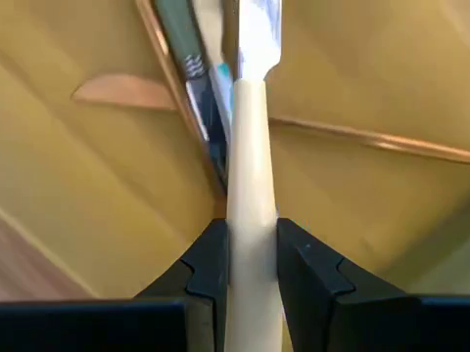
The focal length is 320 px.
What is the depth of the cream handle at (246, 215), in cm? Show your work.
Actual size ≈ 1.5 cm
Opposite edges: (227, 215), (276, 215)
Size in the image = 276 - 227 = 49 px
Distance = focal length · actual size / size in the image = 320 · 1.5 / 49 = 9.8 cm
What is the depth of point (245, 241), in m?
0.096
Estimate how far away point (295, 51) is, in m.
0.145
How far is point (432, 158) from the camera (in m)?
0.157
